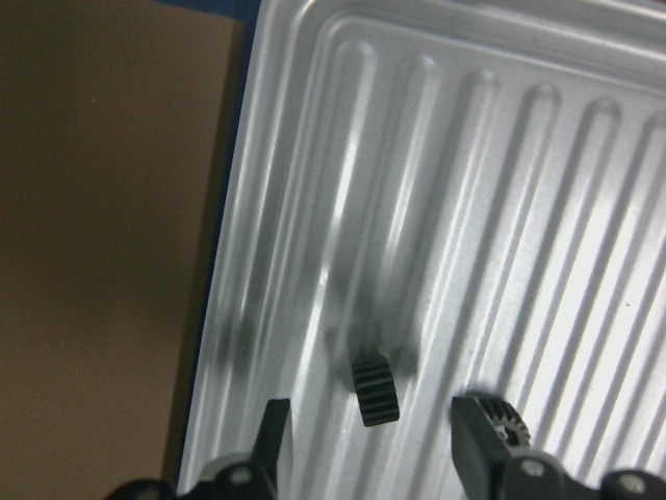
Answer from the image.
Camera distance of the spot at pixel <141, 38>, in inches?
I'd say 5.9 in.
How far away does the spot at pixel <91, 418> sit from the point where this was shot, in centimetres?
I'd estimate 17.6 cm.
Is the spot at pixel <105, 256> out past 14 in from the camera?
No.
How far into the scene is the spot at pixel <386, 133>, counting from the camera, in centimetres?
15.4 cm from the camera.
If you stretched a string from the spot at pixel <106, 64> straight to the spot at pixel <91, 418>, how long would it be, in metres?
Roughly 0.123 m.
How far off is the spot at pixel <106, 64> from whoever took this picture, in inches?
About 5.9 in.
